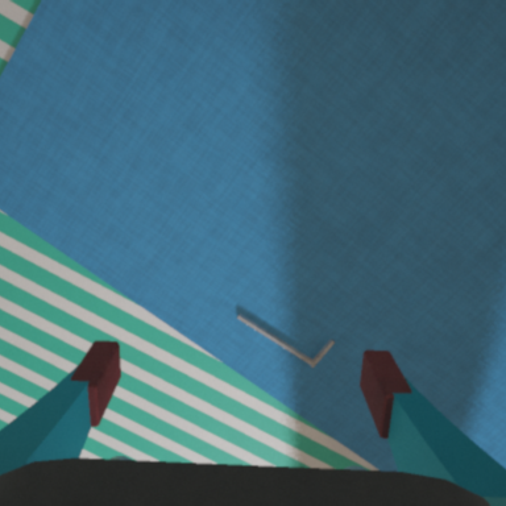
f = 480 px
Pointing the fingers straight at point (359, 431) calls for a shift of 6.2 cm to the right and 9.4 cm down.
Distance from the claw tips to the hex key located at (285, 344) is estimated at 10.2 cm.
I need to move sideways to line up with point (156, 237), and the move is 4.1 cm to the left.
